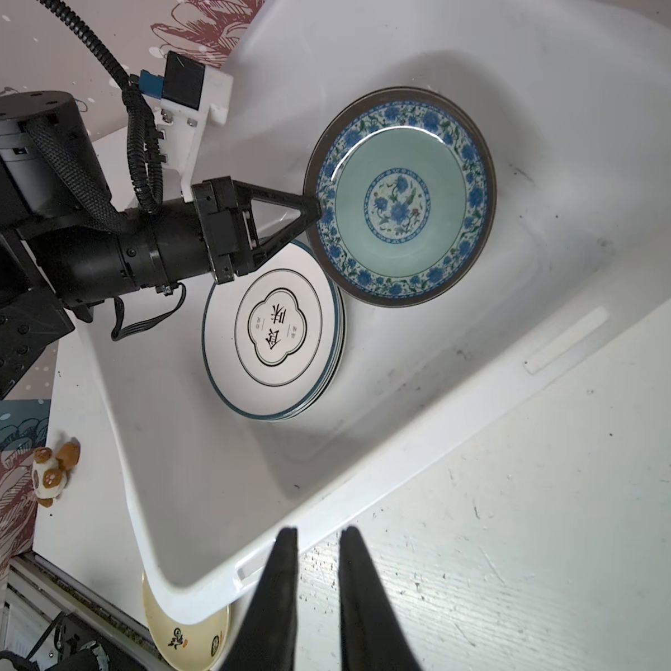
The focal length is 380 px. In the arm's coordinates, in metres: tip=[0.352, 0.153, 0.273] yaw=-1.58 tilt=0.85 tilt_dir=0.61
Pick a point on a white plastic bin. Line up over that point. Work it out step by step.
White plastic bin: at (567, 348)
Going straight down, the gripper lands at: (487, 449)
Error right in the image ~ 0.061 m
Error up in the image ~ 0.055 m
Image right, in the arm's axes = (cos(yaw), sin(yaw)) = (cos(-1.58), sin(-1.58)) = (-0.009, -1.000)
Image up, in the arm's axes = (-sin(yaw), cos(yaw)) = (1.000, -0.009)
Move = error right * image right + error up * image up = 0.061 * (-0.009, -1.000) + 0.055 * (1.000, -0.009) = (0.054, -0.061) m
Target = tip + move = (0.352, 0.153) + (0.054, -0.061) = (0.406, 0.092) m
Distance to move = sqrt(0.054**2 + (-0.061)**2) = 0.081 m
Lined up before moving (within 0.02 m)? 0.081 >= 0.02, so no
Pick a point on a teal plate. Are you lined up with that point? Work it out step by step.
Teal plate: at (401, 197)
Going straight down, the gripper lands at: (487, 449)
Error right in the image ~ -0.033 m
Error up in the image ~ 0.181 m
Image right, in the arm's axes = (cos(yaw), sin(yaw)) = (cos(-1.58), sin(-1.58)) = (-0.009, -1.000)
Image up, in the arm's axes = (-sin(yaw), cos(yaw)) = (1.000, -0.009)
Move = error right * image right + error up * image up = -0.033 * (-0.009, -1.000) + 0.181 * (1.000, -0.009) = (0.181, 0.031) m
Target = tip + move = (0.352, 0.153) + (0.181, 0.031) = (0.533, 0.184) m
Distance to move = sqrt(0.181**2 + 0.031**2) = 0.184 m
Lined up (within 0.02 m)? 0.184 >= 0.02, so no
